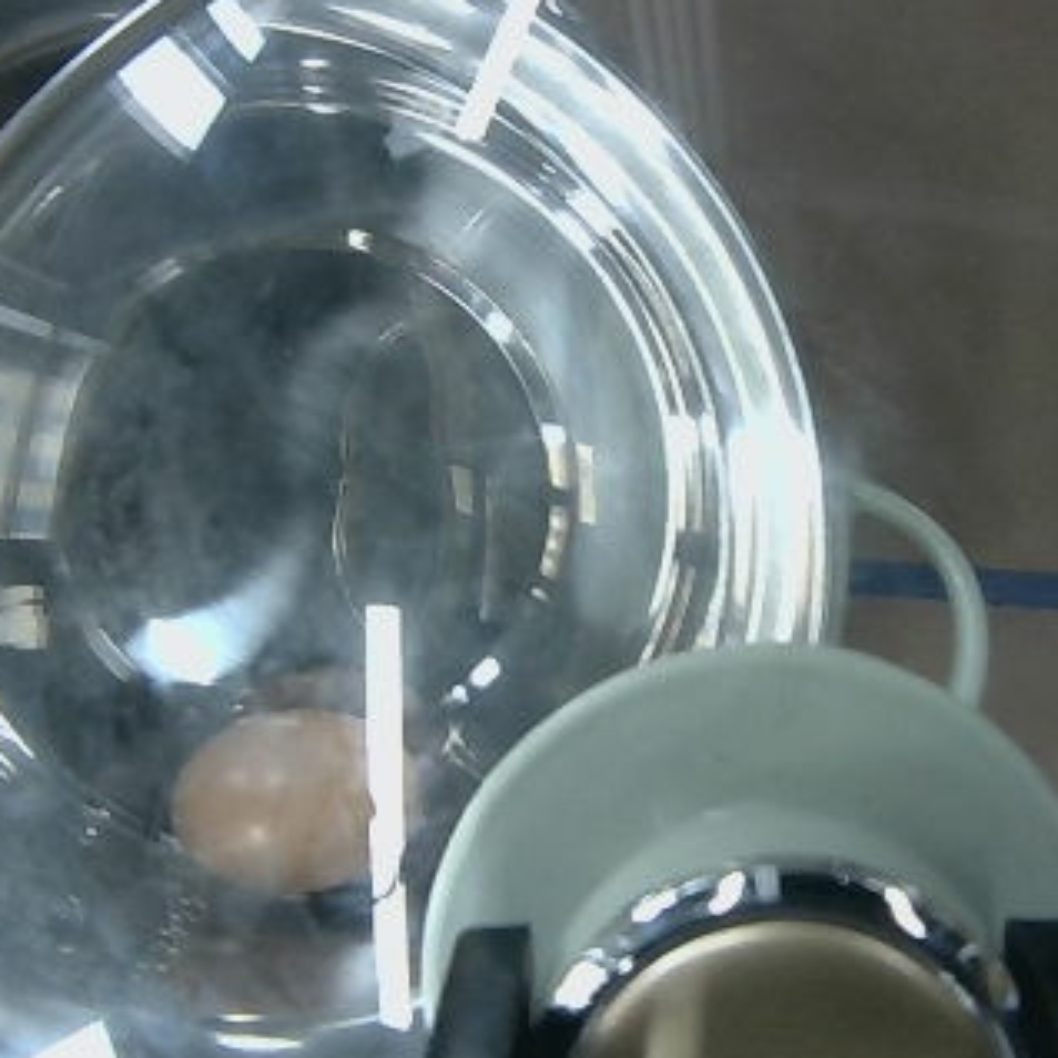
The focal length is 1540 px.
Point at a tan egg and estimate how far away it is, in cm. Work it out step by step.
Position in the image: (267, 806)
Endpoints: (174, 801), (370, 801)
Size in the image = 370 - 174 = 196 px
Physical size ≈ 3.7 cm
Depth = focal length · physical size / size in the image = 1540 · 3.7 / 196 = 29.1 cm
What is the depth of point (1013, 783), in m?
0.160
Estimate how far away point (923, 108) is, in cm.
34.8
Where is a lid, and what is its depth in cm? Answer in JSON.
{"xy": [327, 394], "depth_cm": 27.7}
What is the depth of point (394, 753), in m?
0.296
